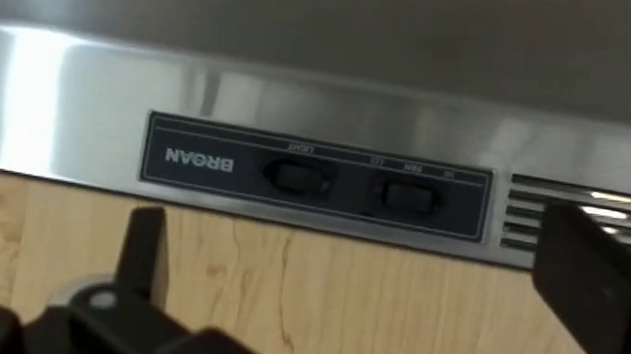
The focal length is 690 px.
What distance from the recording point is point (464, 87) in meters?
0.28

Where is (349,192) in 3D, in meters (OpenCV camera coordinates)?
(0.013, 0.007, 0.291)

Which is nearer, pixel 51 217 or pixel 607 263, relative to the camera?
pixel 607 263

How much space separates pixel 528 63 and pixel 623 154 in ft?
0.21

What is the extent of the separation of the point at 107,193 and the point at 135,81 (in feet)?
0.17

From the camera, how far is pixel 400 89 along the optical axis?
0.946 feet

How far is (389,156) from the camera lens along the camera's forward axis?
0.29 meters

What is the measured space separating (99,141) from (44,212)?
1.58 inches

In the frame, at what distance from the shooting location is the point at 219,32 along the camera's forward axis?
267 millimetres

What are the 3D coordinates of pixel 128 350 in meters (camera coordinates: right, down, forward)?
(-0.027, 0.025, 0.097)

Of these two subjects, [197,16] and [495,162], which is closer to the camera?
[197,16]

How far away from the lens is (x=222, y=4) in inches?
9.75

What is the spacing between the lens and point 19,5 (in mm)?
267

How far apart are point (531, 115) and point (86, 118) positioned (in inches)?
7.25

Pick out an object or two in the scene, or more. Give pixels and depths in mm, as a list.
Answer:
- light switch (298, 177): 287 mm
- fan switch (411, 197): 287 mm

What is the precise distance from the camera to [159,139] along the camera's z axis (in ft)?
0.94

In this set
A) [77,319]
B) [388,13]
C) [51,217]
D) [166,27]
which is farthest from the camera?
[51,217]

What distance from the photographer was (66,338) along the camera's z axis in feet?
0.35
